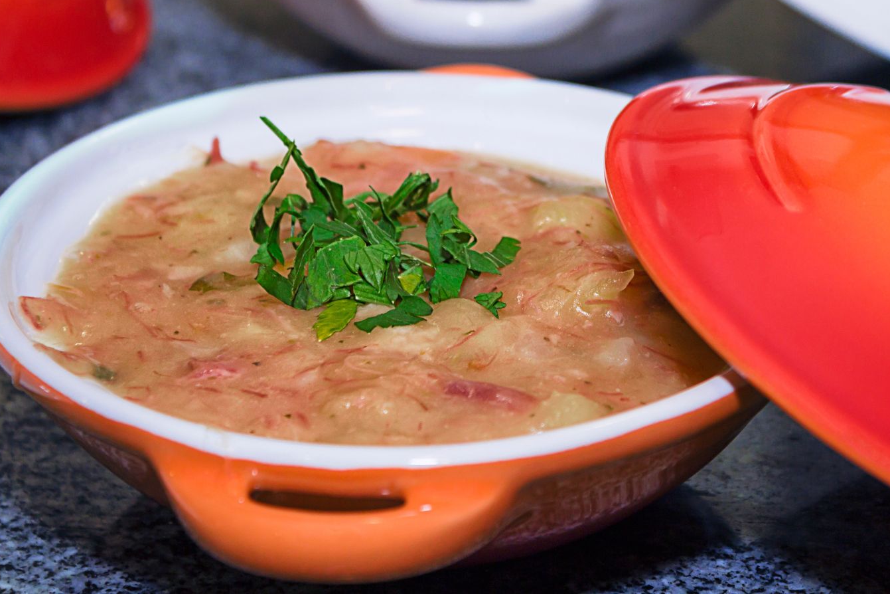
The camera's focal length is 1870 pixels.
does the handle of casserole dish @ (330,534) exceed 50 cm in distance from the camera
no

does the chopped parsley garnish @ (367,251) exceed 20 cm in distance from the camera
yes

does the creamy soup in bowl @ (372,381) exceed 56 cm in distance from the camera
no

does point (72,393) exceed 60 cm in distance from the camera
no

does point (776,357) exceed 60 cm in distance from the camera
no

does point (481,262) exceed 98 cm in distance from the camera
no

